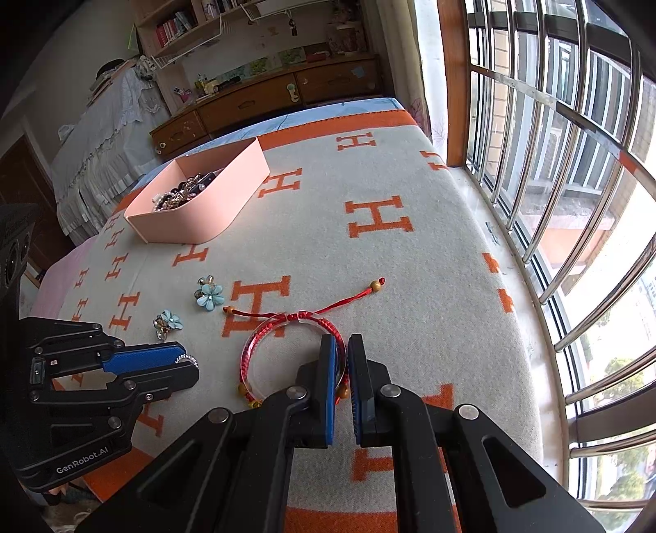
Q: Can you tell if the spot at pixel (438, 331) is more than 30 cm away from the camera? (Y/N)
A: N
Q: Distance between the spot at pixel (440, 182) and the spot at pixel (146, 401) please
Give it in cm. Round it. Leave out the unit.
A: 27
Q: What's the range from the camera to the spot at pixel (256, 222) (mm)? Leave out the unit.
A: 214
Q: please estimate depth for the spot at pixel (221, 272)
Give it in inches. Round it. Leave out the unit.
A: 7
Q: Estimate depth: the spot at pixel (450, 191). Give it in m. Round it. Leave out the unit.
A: 0.19
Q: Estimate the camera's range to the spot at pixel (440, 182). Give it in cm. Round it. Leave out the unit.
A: 20
